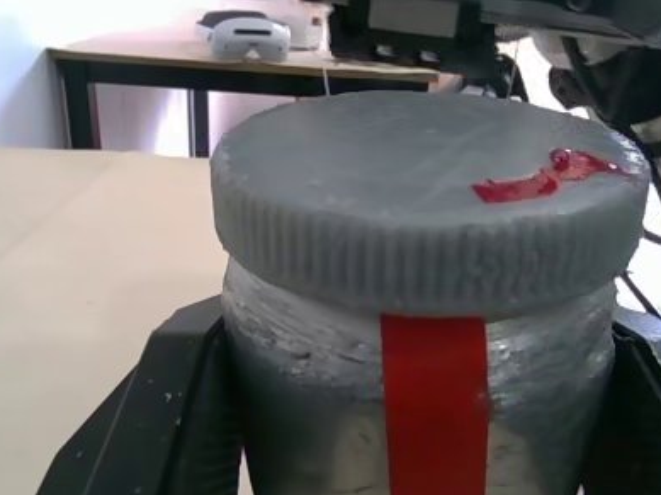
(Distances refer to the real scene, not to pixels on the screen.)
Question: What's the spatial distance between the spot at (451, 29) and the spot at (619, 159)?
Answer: 8.0 cm.

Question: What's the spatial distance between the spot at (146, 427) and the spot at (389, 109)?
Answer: 5.2 cm.

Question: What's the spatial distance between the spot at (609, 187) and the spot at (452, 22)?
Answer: 8.7 cm.

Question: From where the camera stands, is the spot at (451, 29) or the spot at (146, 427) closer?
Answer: The spot at (146, 427).

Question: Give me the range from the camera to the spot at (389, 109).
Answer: 9.3 cm.

